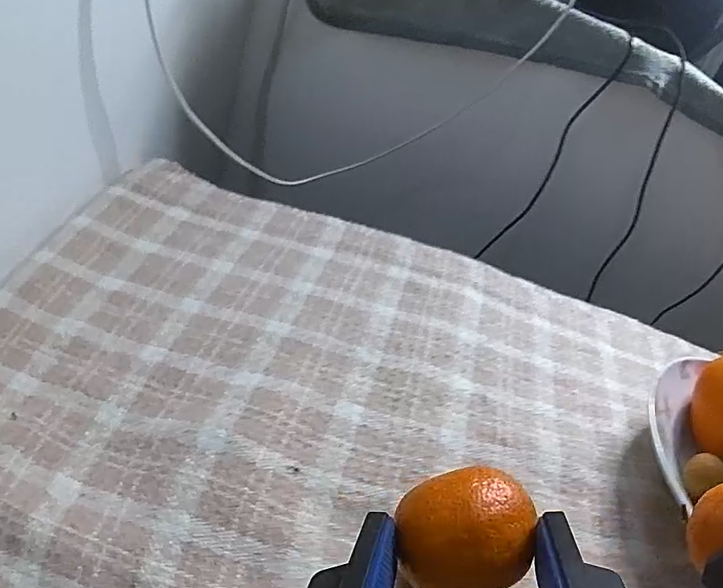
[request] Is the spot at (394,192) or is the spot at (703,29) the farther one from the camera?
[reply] The spot at (703,29)
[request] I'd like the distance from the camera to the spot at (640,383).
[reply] 29.0 cm
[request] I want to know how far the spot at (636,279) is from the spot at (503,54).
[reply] 26.5 cm
